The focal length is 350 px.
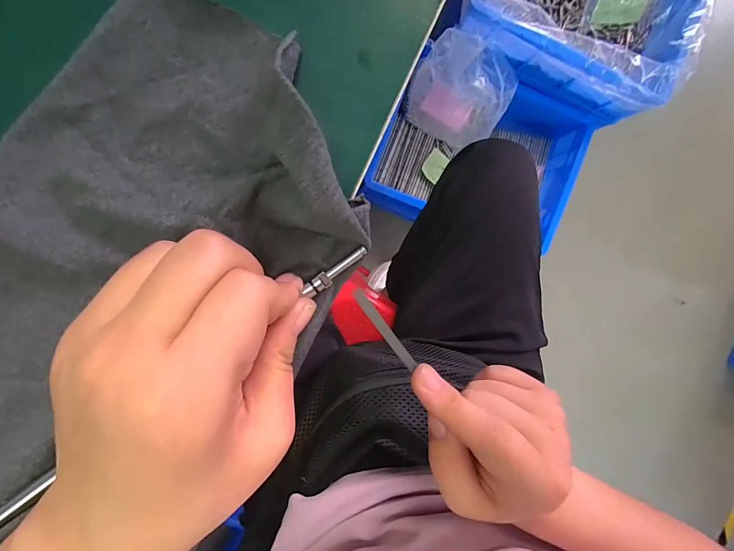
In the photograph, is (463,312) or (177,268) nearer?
(177,268)

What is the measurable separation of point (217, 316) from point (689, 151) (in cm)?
151.2

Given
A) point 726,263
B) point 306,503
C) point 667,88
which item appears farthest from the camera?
point 726,263

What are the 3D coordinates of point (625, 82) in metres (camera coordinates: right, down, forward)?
(0.435, -0.324, 0.597)

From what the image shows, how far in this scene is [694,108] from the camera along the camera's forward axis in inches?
43.19

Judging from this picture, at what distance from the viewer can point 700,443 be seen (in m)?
1.102

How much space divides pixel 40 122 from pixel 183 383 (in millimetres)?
120

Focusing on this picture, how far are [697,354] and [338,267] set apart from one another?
1382mm

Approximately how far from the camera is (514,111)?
2.376 ft

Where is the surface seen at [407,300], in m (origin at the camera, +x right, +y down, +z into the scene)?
(0.052, 0.032, 0.453)

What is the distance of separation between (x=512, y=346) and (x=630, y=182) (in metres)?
1.262

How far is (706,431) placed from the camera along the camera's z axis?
3.563 feet

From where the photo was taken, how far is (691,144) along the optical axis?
3.630 ft

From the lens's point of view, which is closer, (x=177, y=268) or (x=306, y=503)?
(x=177, y=268)

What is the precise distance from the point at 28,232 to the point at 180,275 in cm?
7.8

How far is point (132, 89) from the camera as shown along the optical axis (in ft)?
0.454

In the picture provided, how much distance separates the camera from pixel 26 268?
5.27 inches

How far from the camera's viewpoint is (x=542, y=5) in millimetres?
645

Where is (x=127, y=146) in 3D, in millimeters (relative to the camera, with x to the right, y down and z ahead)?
(-96, -52, 141)

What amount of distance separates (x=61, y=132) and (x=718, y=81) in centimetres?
154.0

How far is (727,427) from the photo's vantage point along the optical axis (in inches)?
42.02

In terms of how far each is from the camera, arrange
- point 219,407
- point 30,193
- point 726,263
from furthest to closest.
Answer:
point 726,263, point 30,193, point 219,407

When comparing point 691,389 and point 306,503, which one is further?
point 691,389
